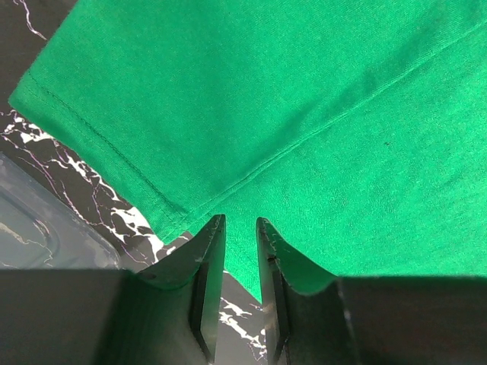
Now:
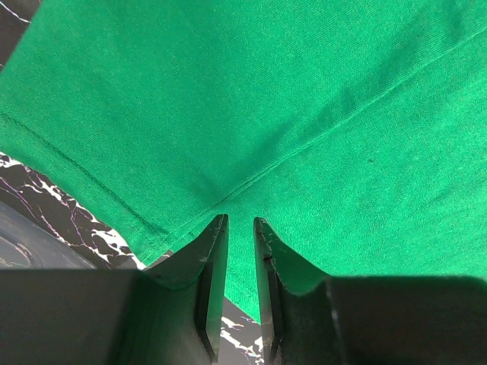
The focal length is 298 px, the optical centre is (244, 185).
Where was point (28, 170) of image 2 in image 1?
[57, 145]
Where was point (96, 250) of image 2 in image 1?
[113, 230]
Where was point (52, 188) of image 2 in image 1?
[77, 164]
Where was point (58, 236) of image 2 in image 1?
[78, 213]
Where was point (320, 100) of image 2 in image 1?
[343, 82]
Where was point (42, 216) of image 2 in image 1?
[64, 192]
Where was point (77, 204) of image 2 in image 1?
[100, 181]
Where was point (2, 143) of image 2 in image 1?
[37, 115]
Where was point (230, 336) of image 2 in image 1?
[237, 325]
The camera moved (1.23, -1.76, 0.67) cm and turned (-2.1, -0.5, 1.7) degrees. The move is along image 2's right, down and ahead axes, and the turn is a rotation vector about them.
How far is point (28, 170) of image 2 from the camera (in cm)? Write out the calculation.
Match in image 1: (57, 145)
Lens distortion: small
Corrected for the turn = (57, 145) rotated by (2.1, 0.5, -1.7) degrees = (58, 140)
Parallax in x = 58 - 28 = 30 px
Pixels from centre = 58 - 244 = -186 px
Depth = (focal length * move right - pixels from centre * move ahead) / parallax = (298 * 1.23 - (-186) * 0.67) / 30 = (366.54 - (-124.62)) / 30 = 491.16 / 30 = 16.4 cm
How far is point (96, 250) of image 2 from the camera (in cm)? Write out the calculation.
Match in image 1: (113, 230)
Lens distortion: small
Corrected for the turn = (113, 230) rotated by (2.1, 0.5, -1.7) degrees = (118, 223)
Parallax in y = 223 - 250 = -27 px
Pixels from centre = 223 - 185 = 38 px
Depth = (focal length * move down - pixels from centre * move ahead) / parallax = (298 * (-1.76) - 38 * 0.67) / (-27) = (-524.48 - 25.46) / (-27) = -549.94 / (-27) = 20.4 cm
